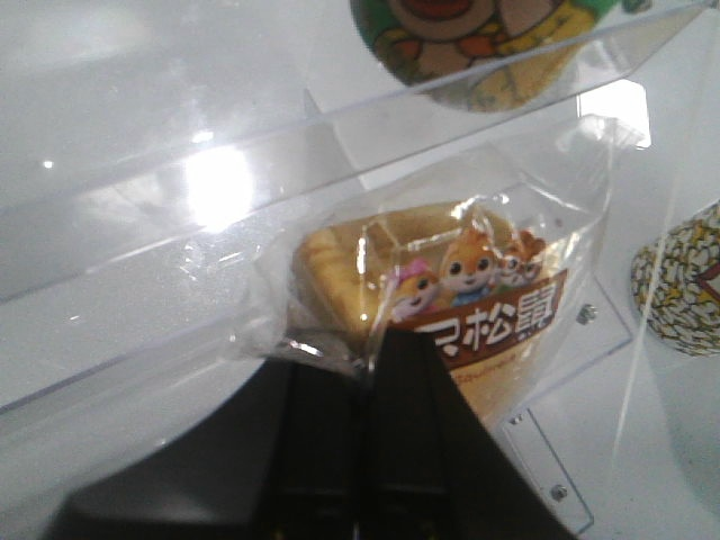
what's the real distance the surface at (90, 17) to the surface at (421, 236)
Report lengths in cm. Leave out the unit. Answer: 33.7
Tell me the distance from the viewpoint to the surface at (421, 236). Report lengths in cm. Leave out the unit. Answer: 12.8
Between the surface at (167, 87) and the surface at (396, 294), which is at greater depth? Answer: surface at (167, 87)
Does the surface at (90, 17) sit beyond the 20cm mark from the camera? (yes/no) Answer: Yes
